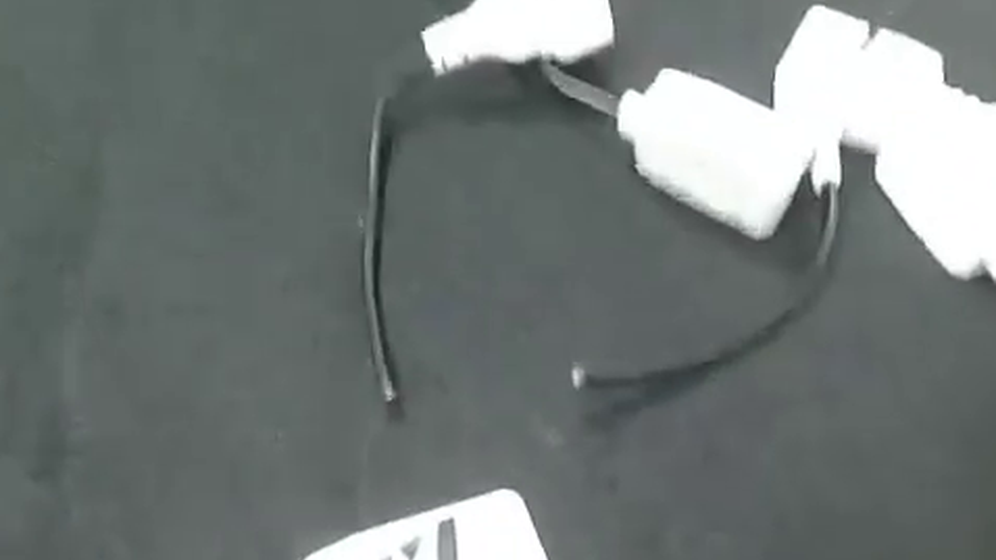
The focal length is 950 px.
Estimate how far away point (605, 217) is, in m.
0.286
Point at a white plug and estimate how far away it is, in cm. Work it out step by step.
Position in the image: (717, 148)
Endpoints: (622, 102), (794, 190)
Size in the image = √((794 − 622)² + (190 − 102)²) = 193 px
Physical size ≈ 5.8 cm
Depth = focal length × physical size / size in the image = 950 × 5.8 / 193 = 28.5 cm
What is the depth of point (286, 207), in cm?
26.8
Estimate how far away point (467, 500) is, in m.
0.214
